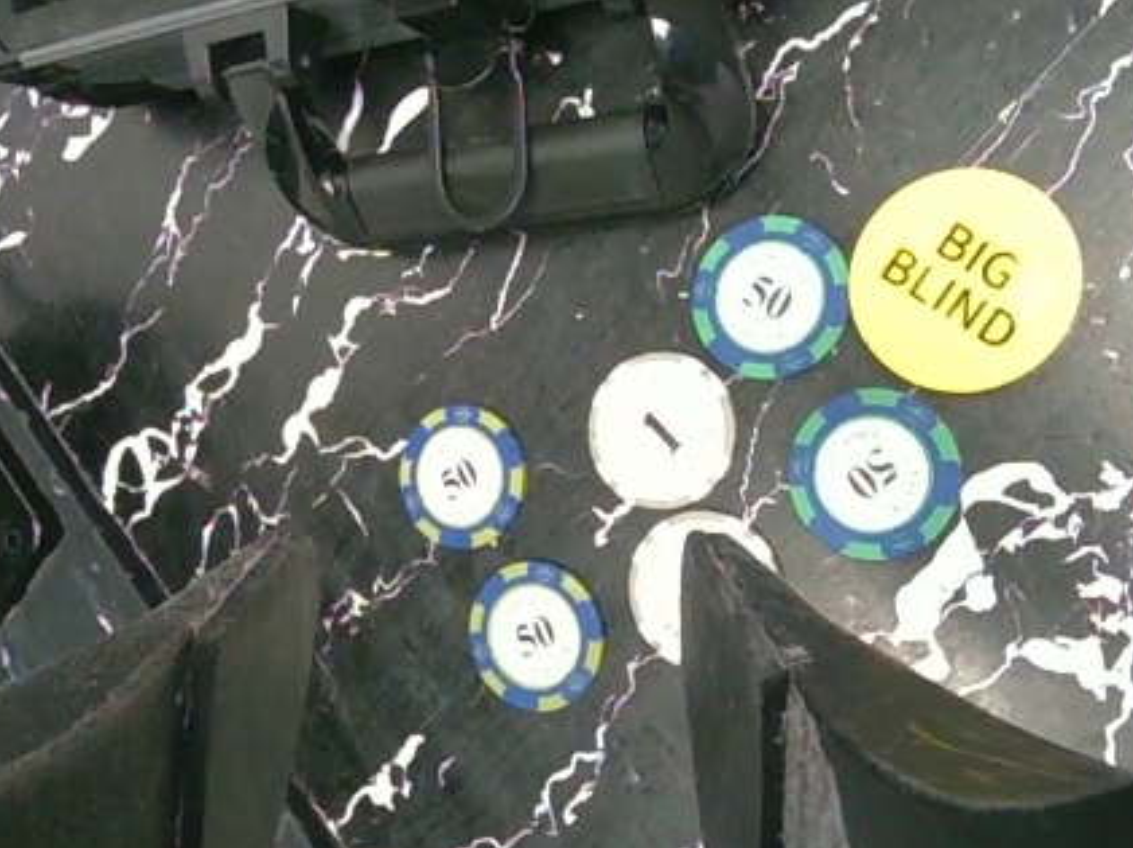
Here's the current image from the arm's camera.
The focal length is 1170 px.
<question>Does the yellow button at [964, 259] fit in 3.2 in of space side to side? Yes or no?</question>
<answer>Yes.</answer>
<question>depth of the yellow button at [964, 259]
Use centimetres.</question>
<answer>26.1</answer>
